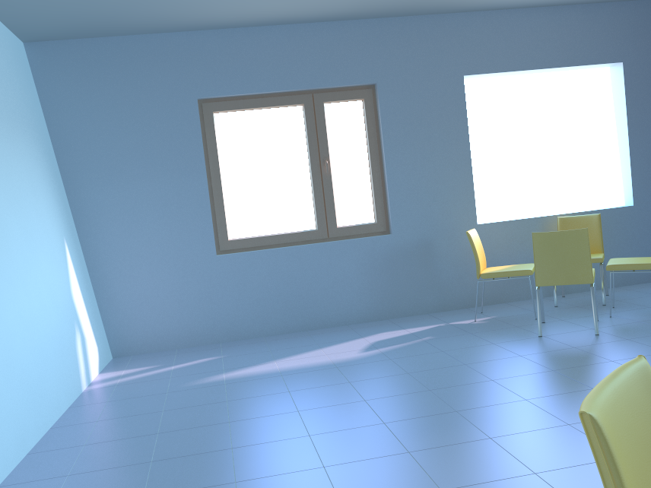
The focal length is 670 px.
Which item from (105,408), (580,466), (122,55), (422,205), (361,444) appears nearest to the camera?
(580,466)

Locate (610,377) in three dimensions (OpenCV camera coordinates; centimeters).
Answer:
(49, 23, 116)

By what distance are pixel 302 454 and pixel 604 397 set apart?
76.9 inches

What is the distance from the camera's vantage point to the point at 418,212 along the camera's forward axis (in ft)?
18.8

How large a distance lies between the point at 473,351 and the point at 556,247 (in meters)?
0.87

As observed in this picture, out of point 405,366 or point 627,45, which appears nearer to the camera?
point 405,366

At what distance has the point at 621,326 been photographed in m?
4.54

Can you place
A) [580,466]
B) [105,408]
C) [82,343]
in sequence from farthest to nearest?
1. [82,343]
2. [105,408]
3. [580,466]

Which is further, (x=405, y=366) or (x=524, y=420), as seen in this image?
(x=405, y=366)

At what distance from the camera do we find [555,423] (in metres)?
2.88

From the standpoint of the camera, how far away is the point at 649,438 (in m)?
1.15

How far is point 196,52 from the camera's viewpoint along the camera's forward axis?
5.35m

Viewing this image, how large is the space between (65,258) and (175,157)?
123 cm

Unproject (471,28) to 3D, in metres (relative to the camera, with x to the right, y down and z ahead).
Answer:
(1.23, -1.82, 5.73)

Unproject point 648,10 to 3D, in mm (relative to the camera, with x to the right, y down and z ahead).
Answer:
(2843, -2058, 6002)

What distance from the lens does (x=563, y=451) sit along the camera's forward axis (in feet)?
8.47

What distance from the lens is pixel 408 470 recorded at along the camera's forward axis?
2559 mm

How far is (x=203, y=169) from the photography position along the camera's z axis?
5396mm

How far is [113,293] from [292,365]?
1743mm

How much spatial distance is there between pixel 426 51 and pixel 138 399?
361cm

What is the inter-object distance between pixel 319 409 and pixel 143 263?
2477mm

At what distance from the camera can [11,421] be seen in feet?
10.1

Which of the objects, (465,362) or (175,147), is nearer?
(465,362)
